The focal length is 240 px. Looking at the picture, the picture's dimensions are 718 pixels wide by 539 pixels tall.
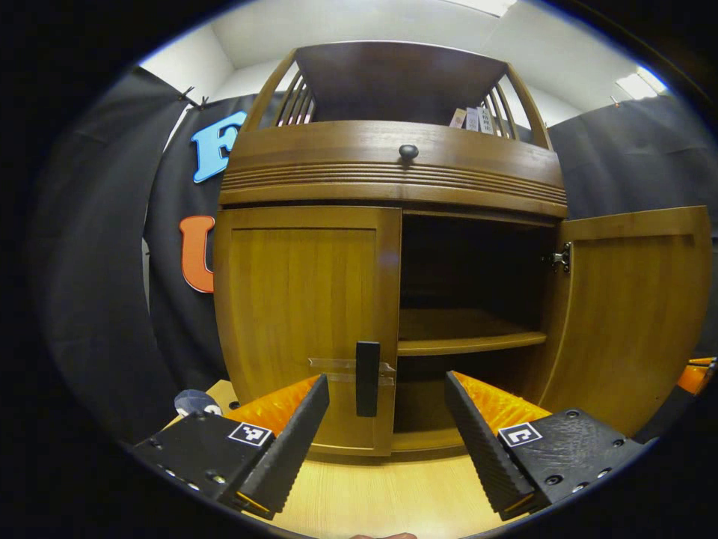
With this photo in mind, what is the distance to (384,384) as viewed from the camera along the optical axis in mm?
323

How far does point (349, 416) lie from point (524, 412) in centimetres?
35.4

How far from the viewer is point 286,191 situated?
30.7 cm

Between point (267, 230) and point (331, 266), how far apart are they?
107 mm

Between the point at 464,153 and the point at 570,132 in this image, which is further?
the point at 570,132

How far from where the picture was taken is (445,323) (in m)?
0.424

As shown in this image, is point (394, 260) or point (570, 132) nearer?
point (394, 260)

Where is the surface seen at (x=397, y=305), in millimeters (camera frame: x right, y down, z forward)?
(52, 56, 319)

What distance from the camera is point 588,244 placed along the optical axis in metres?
0.216

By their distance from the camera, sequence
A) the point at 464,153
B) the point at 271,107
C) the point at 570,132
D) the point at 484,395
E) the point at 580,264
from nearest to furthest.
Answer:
the point at 484,395 → the point at 580,264 → the point at 464,153 → the point at 271,107 → the point at 570,132

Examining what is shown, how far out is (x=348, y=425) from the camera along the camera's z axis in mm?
344

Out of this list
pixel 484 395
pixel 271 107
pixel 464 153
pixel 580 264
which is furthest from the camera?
pixel 271 107

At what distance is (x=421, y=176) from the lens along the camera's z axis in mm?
301

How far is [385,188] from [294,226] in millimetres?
135

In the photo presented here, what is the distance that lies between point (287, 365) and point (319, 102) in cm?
91.4

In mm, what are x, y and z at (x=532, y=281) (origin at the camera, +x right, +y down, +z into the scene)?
(319, 26, 357)

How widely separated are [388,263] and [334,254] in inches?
2.87

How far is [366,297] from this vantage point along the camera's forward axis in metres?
0.320

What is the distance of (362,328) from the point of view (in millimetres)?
323

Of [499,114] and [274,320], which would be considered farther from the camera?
[499,114]

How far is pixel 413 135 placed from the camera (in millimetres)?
304

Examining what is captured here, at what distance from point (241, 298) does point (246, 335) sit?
66 mm

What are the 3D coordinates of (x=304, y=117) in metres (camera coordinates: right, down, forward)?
(-0.206, -0.566, 0.629)
